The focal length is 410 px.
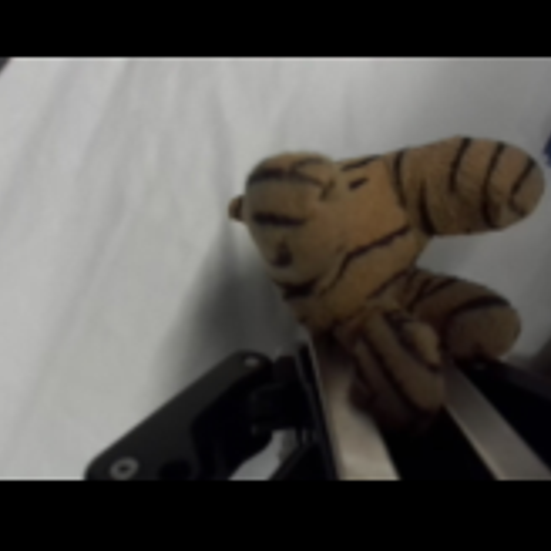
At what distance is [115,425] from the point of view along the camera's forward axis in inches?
9.58

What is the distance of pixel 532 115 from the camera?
0.778 feet

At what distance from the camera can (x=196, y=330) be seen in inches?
9.48

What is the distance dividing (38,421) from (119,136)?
0.179 m

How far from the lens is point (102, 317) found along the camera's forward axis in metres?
0.239

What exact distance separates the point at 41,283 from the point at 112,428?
0.097 metres

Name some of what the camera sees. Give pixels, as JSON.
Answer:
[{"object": "tiger", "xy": [388, 270]}]

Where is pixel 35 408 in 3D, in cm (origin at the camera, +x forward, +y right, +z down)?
(24.2, -14.6, 8.1)

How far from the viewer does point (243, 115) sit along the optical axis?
0.765 ft

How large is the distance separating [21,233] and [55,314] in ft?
0.170

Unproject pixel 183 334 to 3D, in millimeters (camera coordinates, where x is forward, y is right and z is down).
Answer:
(241, -55, 35)

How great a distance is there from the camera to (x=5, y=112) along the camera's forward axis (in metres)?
0.230

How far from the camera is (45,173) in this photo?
233 millimetres

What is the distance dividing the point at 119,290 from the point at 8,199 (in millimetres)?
84

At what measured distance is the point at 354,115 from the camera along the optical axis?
235 millimetres
